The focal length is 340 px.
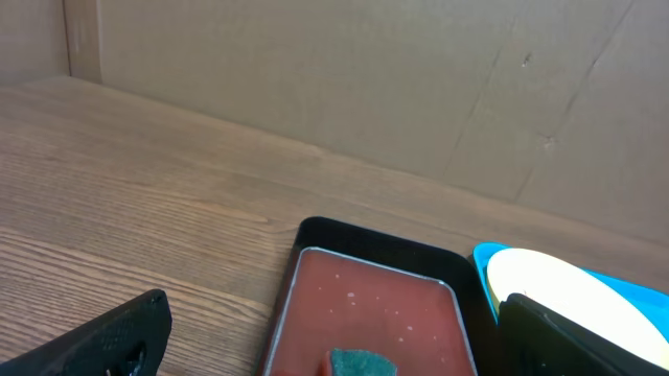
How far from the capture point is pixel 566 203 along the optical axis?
62.0cm

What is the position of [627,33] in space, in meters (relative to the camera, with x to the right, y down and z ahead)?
(0.428, -0.227, 0.493)

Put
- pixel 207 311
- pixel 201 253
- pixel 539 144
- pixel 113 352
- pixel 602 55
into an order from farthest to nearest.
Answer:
pixel 539 144, pixel 602 55, pixel 201 253, pixel 207 311, pixel 113 352

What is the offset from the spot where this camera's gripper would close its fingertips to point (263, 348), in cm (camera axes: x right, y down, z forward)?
(-5.3, 8.6, 15.9)

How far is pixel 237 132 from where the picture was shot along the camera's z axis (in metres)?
0.59

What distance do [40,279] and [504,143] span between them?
633 millimetres

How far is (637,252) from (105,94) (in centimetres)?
95.7

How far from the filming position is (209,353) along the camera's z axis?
9.72 inches

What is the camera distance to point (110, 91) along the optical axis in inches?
23.84

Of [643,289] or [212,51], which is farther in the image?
[212,51]

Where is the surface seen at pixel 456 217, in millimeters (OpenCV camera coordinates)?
(186, 45, 523)

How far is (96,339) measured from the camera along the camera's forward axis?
0.219 feet

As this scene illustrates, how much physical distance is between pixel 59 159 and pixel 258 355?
34.9cm

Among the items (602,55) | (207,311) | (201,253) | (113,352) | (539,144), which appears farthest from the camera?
(539,144)

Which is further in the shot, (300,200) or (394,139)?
(394,139)

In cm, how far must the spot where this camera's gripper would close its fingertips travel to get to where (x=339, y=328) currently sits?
21.3

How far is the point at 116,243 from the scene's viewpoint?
313mm

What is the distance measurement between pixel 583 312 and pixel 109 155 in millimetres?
606

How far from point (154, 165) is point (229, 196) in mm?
113

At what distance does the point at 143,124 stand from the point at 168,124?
1.44 inches

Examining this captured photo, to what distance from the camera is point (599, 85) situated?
0.53m

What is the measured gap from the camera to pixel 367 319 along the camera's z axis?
12.08 inches

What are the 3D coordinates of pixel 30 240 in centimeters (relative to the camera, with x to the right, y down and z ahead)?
(-26.4, 4.5, 29.1)

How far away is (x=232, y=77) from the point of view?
0.59 meters

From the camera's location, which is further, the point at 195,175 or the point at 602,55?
the point at 602,55

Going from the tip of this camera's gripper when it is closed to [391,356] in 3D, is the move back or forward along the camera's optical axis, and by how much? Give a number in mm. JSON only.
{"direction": "forward", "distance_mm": 184}

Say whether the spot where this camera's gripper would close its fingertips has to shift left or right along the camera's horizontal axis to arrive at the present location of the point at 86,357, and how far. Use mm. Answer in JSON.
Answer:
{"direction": "left", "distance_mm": 47}
